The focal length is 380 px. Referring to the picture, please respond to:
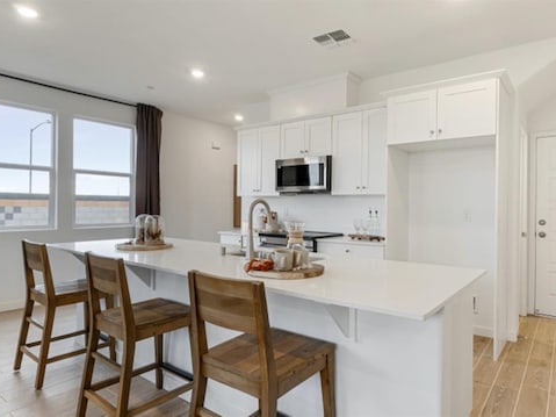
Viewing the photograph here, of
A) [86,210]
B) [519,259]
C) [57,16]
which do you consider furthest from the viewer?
[86,210]

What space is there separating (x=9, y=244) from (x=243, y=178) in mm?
2770

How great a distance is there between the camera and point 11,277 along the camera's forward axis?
4.38 m

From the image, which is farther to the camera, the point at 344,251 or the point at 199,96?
the point at 199,96

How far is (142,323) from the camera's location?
78.2 inches

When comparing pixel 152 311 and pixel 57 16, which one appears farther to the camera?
pixel 57 16

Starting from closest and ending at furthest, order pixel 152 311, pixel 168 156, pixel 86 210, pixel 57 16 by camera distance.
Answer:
pixel 152 311
pixel 57 16
pixel 86 210
pixel 168 156

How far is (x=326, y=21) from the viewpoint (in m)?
3.03

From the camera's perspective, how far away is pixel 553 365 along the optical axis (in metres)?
2.89

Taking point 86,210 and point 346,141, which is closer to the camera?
point 346,141

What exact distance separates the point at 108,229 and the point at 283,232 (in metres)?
2.42

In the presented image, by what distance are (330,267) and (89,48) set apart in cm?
311

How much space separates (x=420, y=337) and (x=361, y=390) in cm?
39

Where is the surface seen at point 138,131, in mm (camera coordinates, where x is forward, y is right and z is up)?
(5453, -1955, 1078)

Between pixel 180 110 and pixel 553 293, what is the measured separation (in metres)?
5.36

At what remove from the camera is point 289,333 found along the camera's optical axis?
1.82 meters

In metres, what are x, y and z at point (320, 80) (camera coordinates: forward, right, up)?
(4.38, 0.49, 1.46)

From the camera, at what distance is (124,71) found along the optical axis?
13.8 feet

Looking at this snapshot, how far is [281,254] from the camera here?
1.83m

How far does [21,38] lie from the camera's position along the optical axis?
3.41 m

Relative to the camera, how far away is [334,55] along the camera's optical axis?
3691mm

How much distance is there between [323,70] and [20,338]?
3580 mm

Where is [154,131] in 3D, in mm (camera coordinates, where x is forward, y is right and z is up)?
(5601, -1775, 1108)
